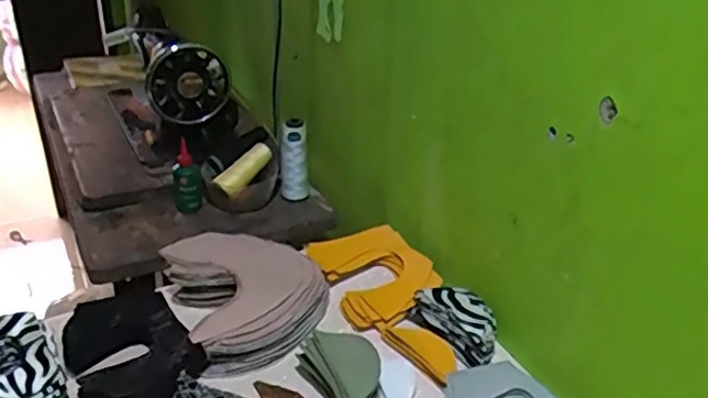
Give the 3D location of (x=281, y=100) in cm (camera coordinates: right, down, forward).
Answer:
(-13.1, -17.9, 120.8)

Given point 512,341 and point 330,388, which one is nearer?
point 330,388

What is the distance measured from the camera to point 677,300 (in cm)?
58.3

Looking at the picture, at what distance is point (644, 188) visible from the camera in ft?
1.91

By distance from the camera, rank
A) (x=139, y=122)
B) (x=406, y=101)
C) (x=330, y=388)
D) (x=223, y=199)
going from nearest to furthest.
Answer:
1. (x=330, y=388)
2. (x=406, y=101)
3. (x=223, y=199)
4. (x=139, y=122)

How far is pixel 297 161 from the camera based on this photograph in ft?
3.52

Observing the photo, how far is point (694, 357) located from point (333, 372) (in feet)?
1.12

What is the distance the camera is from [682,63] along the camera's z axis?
523 mm

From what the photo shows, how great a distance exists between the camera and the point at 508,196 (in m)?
0.73

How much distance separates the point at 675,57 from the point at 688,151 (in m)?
0.07

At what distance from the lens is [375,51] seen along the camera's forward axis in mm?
974

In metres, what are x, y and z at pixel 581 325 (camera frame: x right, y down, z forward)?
(0.235, 0.132, 0.689)

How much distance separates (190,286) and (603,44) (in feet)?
1.83

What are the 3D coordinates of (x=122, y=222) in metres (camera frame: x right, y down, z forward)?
(-0.364, 0.037, 1.047)

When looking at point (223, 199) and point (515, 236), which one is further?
point (223, 199)

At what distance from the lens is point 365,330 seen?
827 mm

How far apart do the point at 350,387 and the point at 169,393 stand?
201 mm

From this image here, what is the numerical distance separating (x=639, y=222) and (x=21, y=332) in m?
0.65

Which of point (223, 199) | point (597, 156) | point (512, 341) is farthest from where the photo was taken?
point (223, 199)

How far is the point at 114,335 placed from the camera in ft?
2.56

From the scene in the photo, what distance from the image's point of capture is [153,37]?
116.4 cm

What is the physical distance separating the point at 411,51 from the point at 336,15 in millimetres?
198

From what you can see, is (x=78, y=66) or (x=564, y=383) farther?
(x=78, y=66)
